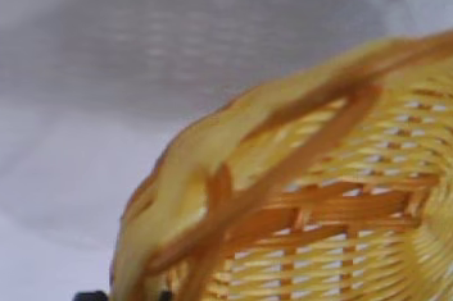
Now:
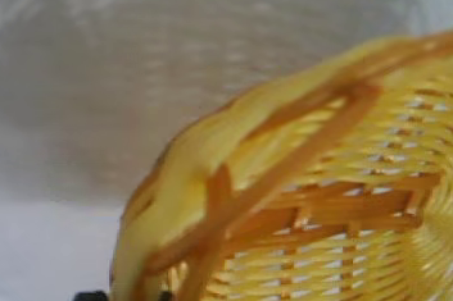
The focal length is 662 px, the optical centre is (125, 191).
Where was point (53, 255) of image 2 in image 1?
[112, 214]
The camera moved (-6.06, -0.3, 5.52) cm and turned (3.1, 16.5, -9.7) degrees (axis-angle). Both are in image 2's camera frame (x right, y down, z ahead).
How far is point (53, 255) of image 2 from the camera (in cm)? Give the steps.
Same point in image 1: (112, 214)
Lens distortion: small
Corrected for the turn = (112, 214) rotated by (-3.1, -16.5, 9.7) degrees = (-92, 233)
Disparity in x = -92 - 53 = -145 px
Pixels from centre = -92 - 125 = -217 px
Depth = (focal length * move right - pixels from centre * move ahead) / disparity = (662 * (-6.06) - (-217) * 5.52) / (-145) = (-4011.72 - (-1197.84)) / (-145) = -2813.88 / (-145) = 19.4 cm
